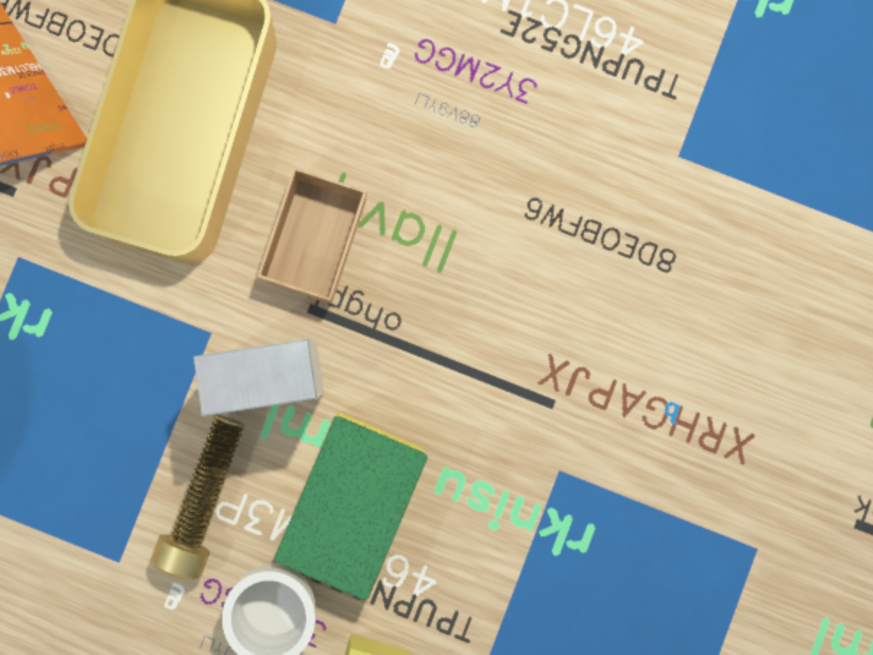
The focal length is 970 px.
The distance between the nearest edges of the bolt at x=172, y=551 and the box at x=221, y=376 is 0.5 cm.
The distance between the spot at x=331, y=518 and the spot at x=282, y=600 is 6.9 cm.
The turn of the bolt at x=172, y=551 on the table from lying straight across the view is 71°.
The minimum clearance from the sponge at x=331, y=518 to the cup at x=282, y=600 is 0.4 cm.
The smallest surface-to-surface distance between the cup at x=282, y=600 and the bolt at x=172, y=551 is 2.0 cm.
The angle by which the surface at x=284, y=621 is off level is 1°.
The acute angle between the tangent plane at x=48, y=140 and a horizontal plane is 50°.
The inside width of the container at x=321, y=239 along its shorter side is 4.1 cm.
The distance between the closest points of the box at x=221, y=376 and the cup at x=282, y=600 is 9.1 cm.
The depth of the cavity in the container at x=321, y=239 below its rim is 3.2 cm.
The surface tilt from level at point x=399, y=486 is 0°.
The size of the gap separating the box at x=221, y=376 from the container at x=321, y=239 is 2.5 cm.
